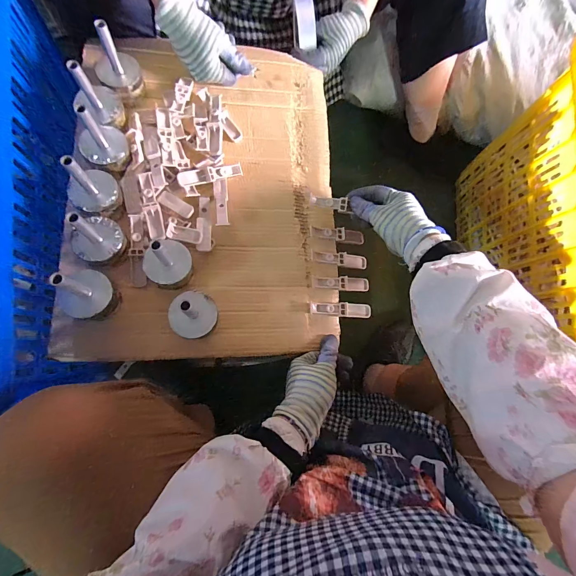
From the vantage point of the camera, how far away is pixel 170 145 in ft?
1.485

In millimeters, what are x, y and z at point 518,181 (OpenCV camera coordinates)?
(470, -218, 623)

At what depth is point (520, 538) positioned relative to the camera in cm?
32.3

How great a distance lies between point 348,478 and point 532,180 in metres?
0.636

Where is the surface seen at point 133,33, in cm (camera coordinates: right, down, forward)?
(-27.4, -45.1, 54.1)

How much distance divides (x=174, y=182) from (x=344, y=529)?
0.459 m

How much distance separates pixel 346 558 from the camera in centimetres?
18.6

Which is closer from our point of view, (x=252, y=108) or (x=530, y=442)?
(x=530, y=442)

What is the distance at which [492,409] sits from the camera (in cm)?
26.7

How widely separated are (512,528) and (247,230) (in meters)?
0.483

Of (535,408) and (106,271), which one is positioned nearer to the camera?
(535,408)

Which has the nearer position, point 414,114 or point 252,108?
point 252,108

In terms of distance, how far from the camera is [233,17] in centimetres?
65.5

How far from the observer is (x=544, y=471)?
0.734 ft

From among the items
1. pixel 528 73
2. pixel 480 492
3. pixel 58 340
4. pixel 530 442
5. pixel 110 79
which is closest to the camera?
pixel 530 442

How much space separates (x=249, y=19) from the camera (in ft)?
2.191

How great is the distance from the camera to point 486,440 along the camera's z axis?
0.272 metres

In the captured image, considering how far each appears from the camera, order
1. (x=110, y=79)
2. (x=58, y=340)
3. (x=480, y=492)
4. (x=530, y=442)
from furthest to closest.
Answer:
(x=110, y=79)
(x=58, y=340)
(x=480, y=492)
(x=530, y=442)

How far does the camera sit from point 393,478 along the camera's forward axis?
1.113 ft

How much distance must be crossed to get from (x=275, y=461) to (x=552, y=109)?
0.764 meters

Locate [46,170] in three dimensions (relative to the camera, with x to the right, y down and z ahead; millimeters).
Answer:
(-385, -187, 487)

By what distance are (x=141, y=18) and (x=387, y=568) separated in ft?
2.594

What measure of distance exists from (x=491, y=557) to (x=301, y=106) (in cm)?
60.0
